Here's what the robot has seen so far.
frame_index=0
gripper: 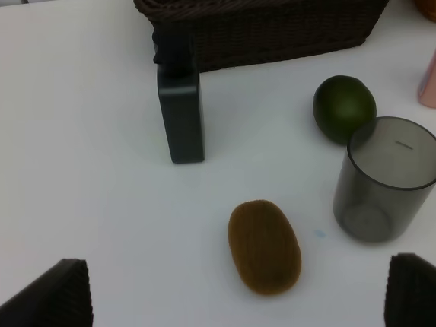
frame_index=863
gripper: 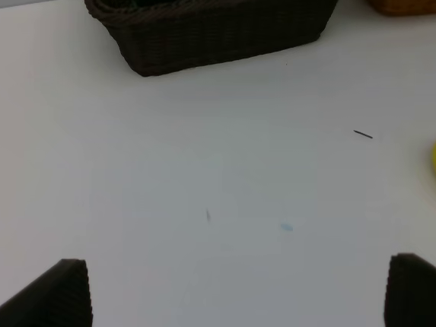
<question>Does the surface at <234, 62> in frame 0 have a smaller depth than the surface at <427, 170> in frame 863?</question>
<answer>nope</answer>
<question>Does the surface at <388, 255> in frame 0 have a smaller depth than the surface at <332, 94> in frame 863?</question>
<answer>yep</answer>
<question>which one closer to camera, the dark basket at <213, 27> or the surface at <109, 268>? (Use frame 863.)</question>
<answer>the surface at <109, 268></answer>
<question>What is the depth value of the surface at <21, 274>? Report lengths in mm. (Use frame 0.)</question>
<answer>about 398 mm</answer>
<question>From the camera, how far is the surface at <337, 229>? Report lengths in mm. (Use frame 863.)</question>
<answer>about 418 mm</answer>
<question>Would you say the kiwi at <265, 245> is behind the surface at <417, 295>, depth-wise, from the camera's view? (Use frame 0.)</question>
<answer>yep</answer>
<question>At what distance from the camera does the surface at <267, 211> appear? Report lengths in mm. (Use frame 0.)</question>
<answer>about 388 mm</answer>
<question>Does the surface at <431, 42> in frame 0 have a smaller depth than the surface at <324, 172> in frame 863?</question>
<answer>nope</answer>
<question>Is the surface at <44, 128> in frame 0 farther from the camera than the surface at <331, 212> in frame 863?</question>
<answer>yep</answer>
